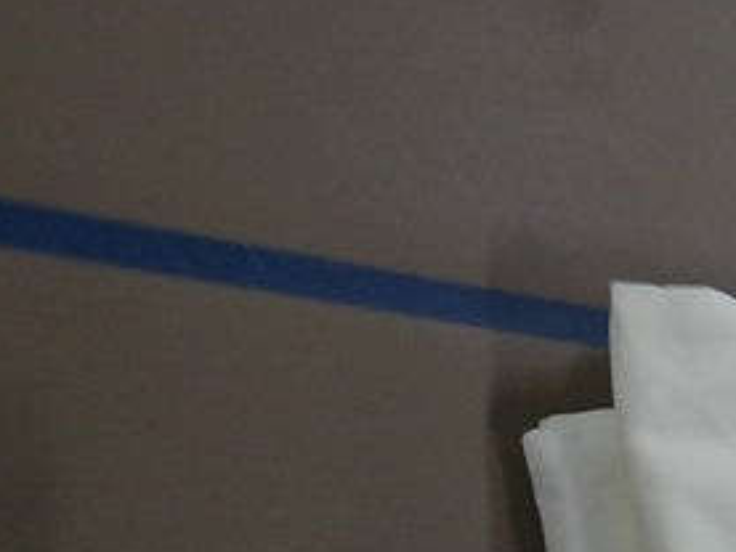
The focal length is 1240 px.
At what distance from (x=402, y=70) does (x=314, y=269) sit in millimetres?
58

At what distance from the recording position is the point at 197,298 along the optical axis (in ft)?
0.890

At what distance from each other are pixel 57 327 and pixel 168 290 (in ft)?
0.078

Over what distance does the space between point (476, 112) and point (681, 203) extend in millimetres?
62

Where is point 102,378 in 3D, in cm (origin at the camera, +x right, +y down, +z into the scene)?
(-5.3, 2.1, 26.0)

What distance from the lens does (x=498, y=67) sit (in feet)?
1.036

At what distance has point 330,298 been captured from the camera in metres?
0.282

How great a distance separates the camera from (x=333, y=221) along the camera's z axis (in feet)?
0.943

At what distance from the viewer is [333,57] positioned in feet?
0.983

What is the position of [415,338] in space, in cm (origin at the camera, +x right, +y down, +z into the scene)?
(1.1, 1.4, 28.7)

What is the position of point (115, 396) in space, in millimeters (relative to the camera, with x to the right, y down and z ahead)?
(-51, 24, 260)

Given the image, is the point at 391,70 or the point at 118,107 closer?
the point at 118,107

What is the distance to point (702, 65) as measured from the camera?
1.116 ft

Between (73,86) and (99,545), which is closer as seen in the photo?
(99,545)

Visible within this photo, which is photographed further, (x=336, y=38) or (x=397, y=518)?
(x=336, y=38)

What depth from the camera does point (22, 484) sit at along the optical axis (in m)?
0.250

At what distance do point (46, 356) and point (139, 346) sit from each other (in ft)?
0.060

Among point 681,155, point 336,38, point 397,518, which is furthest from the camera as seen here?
point 681,155

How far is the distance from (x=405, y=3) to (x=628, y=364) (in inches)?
4.18

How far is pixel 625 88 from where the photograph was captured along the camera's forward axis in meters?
0.328

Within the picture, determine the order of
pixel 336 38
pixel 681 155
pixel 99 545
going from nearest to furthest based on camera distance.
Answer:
pixel 99 545
pixel 336 38
pixel 681 155

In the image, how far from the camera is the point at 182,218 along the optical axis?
0.902 feet

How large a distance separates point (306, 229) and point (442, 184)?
0.037 meters
